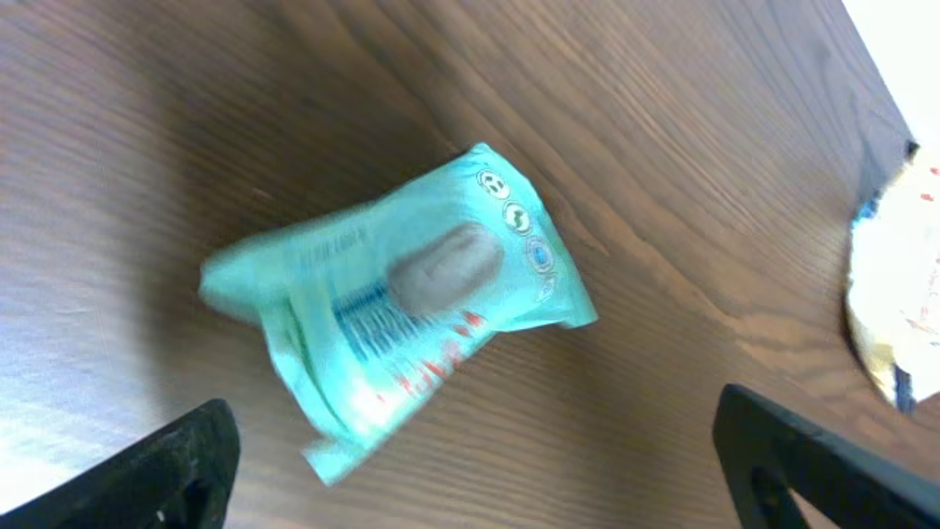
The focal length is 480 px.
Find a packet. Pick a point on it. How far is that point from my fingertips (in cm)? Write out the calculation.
Where the fingertips would meet: at (464, 437), depth ≈ 9.5 cm
Packet: at (892, 300), depth ≈ 41.2 cm
Forward = object depth - fingertip depth = 41.2 - 9.5 = 31.7 cm
Right of the fingertips ≈ 37.2 cm
Down from the fingertips ≈ -0.2 cm
Distance = √(forward² + right² + down²) = √(31.7² + 37.2² + (-0.2)²) = 48.9 cm
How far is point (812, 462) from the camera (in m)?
0.068
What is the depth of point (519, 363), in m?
0.214
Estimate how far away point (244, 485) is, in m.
0.151
